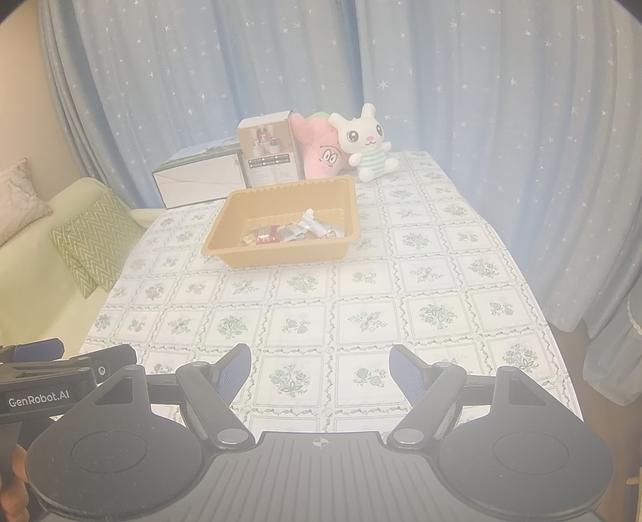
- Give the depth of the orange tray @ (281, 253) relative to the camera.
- approx. 49.4 cm
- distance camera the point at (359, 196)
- approx. 66.1 cm
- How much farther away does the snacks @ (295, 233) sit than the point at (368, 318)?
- approx. 10.0 cm
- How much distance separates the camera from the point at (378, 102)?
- approx. 75.6 cm
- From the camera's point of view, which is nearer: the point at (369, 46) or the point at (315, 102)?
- the point at (369, 46)
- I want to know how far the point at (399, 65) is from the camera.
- approx. 66.2 cm
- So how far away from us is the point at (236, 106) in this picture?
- approx. 94.3 cm
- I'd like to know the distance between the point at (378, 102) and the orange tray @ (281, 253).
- approx. 58.7 cm
